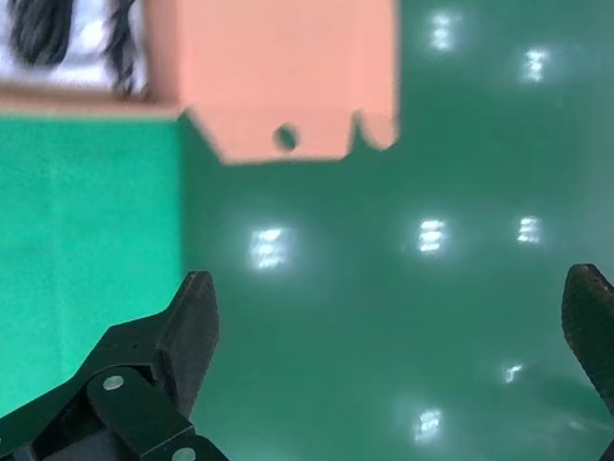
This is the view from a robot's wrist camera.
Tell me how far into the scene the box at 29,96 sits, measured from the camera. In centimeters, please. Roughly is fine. around 40 centimeters
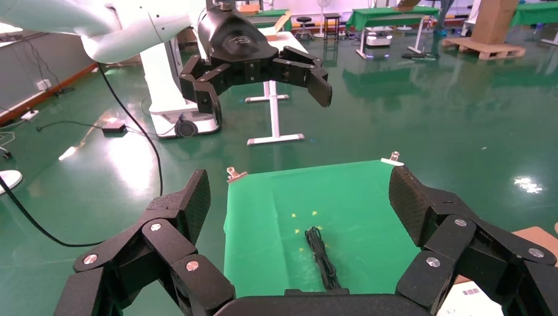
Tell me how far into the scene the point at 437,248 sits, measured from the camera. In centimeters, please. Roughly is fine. around 9 centimeters
